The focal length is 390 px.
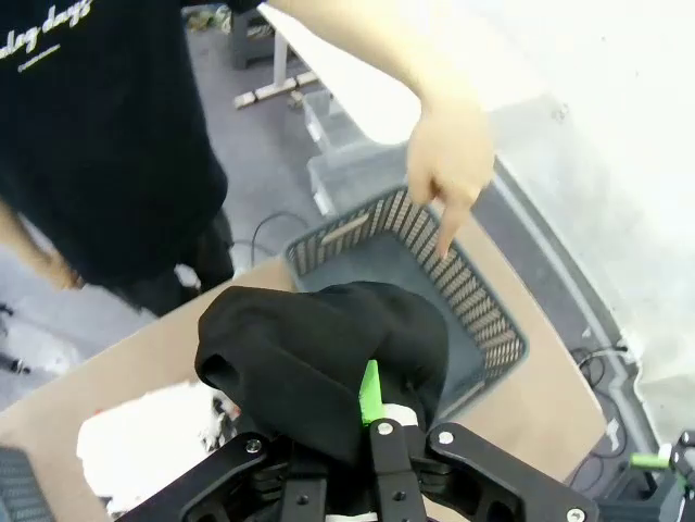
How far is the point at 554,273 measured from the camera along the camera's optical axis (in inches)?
68.24

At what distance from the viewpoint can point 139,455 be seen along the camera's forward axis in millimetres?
350

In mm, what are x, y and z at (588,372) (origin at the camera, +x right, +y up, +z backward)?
(1127, -515, -1540)

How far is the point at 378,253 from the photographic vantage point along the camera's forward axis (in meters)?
0.65

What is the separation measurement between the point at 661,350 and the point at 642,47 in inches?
50.32

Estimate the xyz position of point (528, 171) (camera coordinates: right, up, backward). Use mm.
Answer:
(888, 441, -1742)

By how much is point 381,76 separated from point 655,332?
1.58 m

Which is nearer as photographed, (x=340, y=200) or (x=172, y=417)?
(x=172, y=417)

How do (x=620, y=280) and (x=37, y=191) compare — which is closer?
(x=37, y=191)

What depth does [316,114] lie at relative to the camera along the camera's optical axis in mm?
1797

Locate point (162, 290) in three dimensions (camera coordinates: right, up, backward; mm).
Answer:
(-408, -64, -806)

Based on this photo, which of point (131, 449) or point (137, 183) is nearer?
point (131, 449)

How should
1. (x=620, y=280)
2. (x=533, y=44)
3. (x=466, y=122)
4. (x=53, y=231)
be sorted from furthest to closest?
1. (x=620, y=280)
2. (x=533, y=44)
3. (x=53, y=231)
4. (x=466, y=122)

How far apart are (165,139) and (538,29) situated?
152.3 cm

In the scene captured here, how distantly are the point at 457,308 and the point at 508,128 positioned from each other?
1463mm

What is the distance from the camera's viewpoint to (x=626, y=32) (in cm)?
94.7

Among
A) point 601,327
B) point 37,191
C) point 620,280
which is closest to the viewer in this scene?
point 37,191

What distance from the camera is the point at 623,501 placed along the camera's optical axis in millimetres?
1136

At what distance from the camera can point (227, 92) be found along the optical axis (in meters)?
1.90

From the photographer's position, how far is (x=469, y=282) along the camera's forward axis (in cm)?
54.5

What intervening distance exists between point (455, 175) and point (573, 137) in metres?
1.45

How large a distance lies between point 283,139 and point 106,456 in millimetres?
1675

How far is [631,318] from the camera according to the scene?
146.5 centimetres
